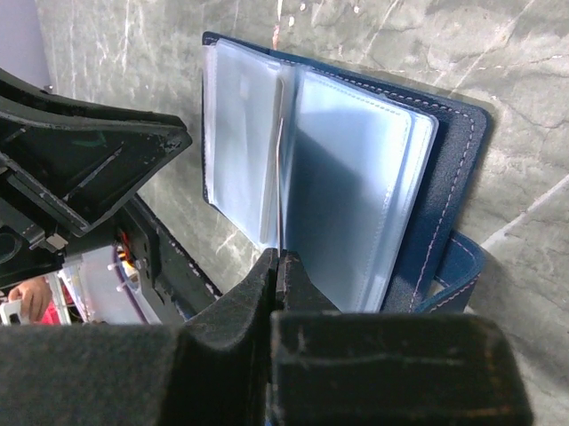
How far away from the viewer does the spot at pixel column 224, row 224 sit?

about 25.9 cm

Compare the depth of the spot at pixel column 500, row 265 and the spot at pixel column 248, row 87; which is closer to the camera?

the spot at pixel column 500, row 265

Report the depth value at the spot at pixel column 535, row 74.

about 9.9 cm

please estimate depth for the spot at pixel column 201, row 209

about 28.1 cm

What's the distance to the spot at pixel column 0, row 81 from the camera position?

about 21.0 cm

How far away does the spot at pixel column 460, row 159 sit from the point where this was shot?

about 11.8 cm

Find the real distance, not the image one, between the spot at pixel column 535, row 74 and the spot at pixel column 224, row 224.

about 19.7 cm

